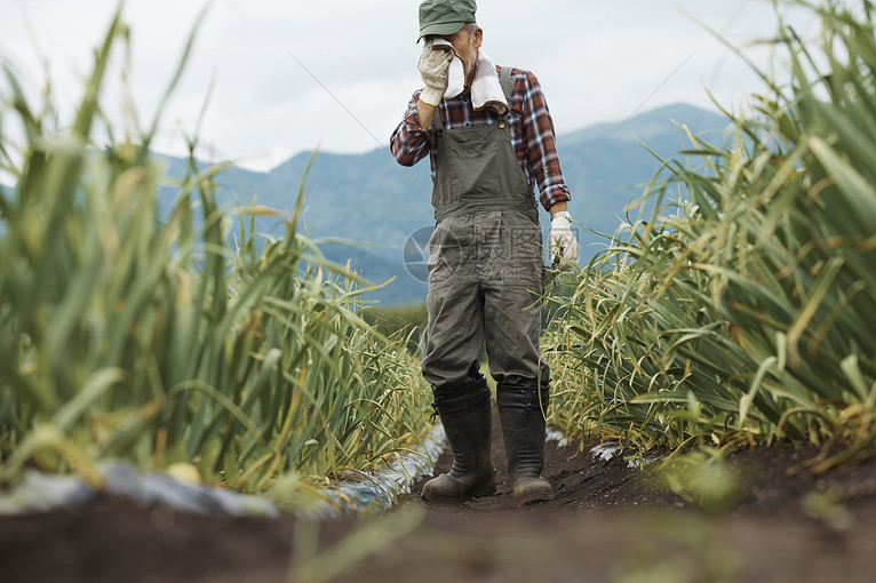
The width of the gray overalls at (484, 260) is 0.37m.
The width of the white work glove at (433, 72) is 0.10m.
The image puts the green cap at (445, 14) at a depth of 4.10m.
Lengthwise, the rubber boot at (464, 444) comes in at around 0.44m.
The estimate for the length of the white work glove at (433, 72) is 0.21m.
